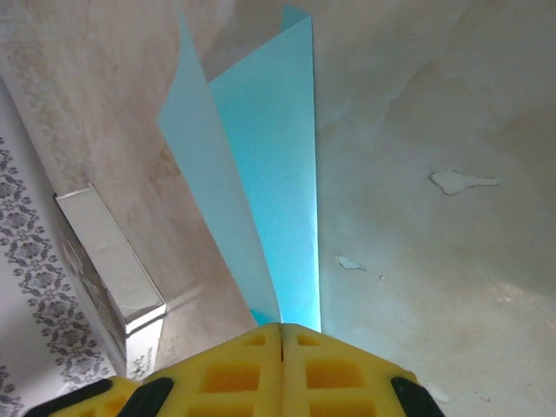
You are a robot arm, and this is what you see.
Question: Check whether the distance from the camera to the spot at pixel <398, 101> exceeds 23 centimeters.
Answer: no

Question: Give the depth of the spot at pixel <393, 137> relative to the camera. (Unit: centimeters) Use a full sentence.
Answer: Seen from the camera, the spot at pixel <393, 137> lies at a depth of 9.9 centimeters.

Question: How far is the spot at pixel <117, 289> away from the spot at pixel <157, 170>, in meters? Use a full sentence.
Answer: The spot at pixel <117, 289> and the spot at pixel <157, 170> sit about 0.149 meters from each other.

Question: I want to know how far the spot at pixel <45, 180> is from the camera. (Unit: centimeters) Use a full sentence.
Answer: The spot at pixel <45, 180> lies at roughly 65.0 centimeters from the camera.

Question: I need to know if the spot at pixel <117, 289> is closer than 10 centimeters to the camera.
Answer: no

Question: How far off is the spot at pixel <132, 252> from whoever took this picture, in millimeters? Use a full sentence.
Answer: The spot at pixel <132, 252> appears at a camera distance of 346 millimeters.

